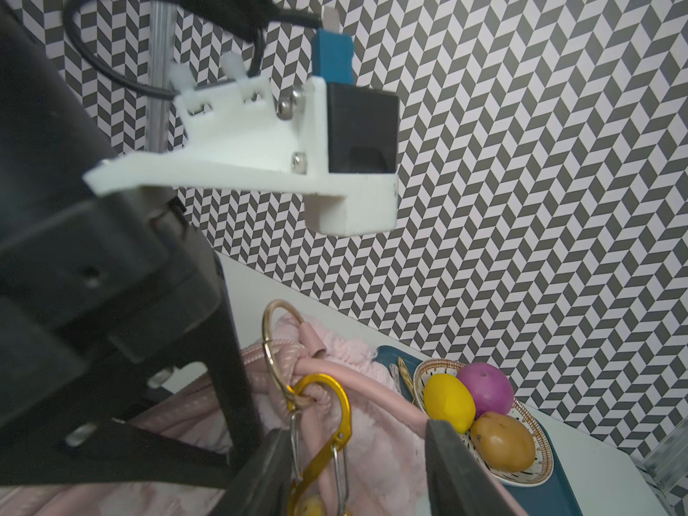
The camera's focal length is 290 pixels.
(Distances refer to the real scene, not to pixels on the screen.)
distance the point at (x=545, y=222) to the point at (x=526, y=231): 0.027 meters
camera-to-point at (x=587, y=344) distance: 0.487 meters
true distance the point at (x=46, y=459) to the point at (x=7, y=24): 0.091 meters
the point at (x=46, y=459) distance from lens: 0.066 meters
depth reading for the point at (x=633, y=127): 0.410 meters
